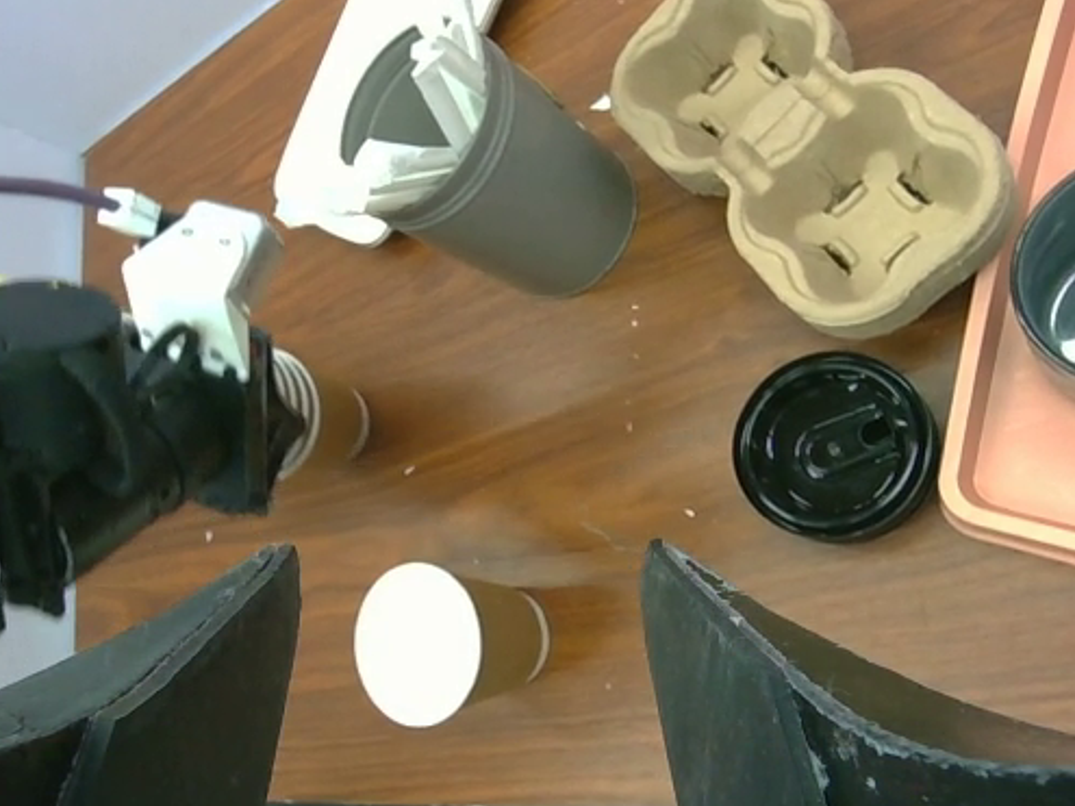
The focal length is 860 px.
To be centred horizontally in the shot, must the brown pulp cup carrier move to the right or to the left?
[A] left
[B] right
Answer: A
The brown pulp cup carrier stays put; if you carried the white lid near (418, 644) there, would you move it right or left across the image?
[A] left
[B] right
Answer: B
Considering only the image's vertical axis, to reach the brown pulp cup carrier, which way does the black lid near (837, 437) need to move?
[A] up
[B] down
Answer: A
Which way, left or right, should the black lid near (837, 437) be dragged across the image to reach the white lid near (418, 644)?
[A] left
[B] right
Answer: A
